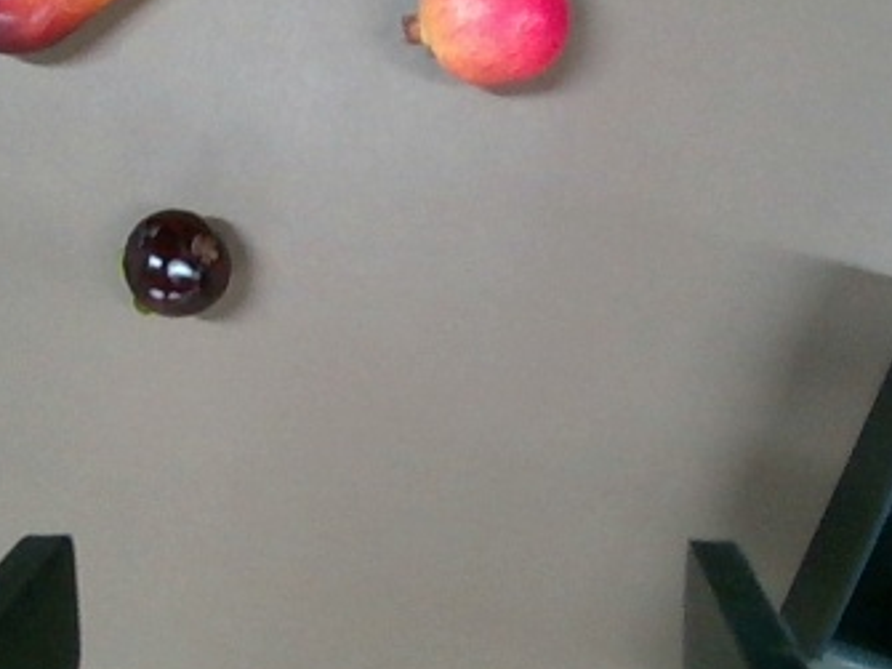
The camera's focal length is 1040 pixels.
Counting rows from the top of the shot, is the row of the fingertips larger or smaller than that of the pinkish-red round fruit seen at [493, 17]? Larger
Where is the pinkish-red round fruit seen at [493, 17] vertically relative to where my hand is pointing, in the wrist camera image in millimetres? Up 124 millimeters
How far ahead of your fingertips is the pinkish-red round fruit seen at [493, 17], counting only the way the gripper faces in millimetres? 366 millimeters
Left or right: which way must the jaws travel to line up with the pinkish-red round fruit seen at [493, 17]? Right
